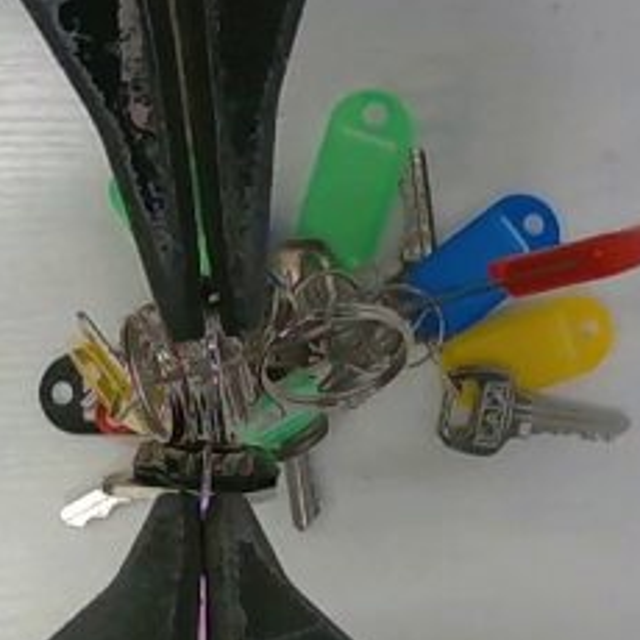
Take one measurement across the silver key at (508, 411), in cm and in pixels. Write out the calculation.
Actual size ≈ 4.9 cm
Endpoints: (443, 411), (619, 411)
Size in the image = 619 - 443 = 176 px
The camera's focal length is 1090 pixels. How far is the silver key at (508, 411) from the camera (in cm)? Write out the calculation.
Depth = focal length * actual size / size in the image = 1090 * 4.9 / 176 = 30.3 cm
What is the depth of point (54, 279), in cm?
28.9
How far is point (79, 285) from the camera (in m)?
0.289
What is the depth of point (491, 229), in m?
0.282
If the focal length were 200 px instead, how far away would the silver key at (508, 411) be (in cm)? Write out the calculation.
Depth = focal length * actual size / size in the image = 200 * 4.9 / 176 = 5.6 cm
